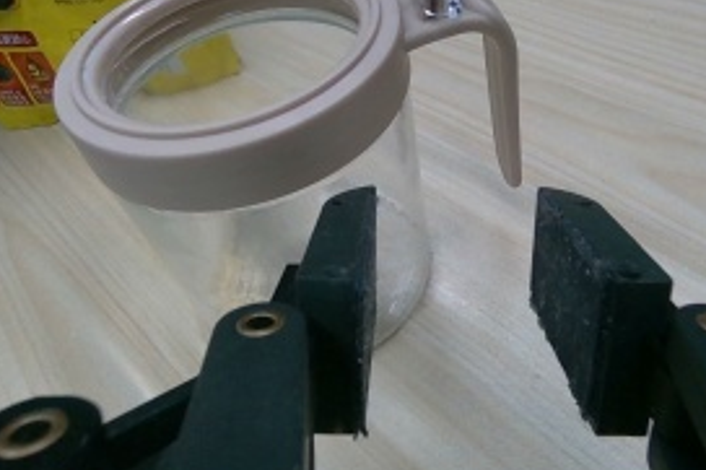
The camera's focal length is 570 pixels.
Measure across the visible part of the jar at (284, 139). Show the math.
Real size ≈ 12.6 cm
Edge pixels: (54, 103), (518, 176)
Size in pixels = √((518 − 54)² + (176 − 103)²) = 470 px
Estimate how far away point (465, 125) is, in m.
0.239
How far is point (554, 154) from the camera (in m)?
0.223
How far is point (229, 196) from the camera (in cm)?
10.9
